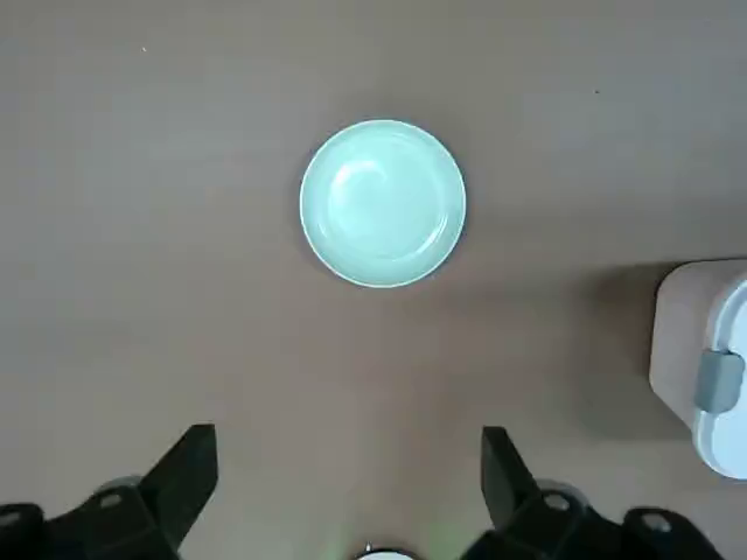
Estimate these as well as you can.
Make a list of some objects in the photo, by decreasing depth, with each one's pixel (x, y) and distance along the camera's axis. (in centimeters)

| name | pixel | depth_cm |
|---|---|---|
| light green plate | [383, 202] | 55.8 |
| white plastic container | [699, 338] | 47.2 |

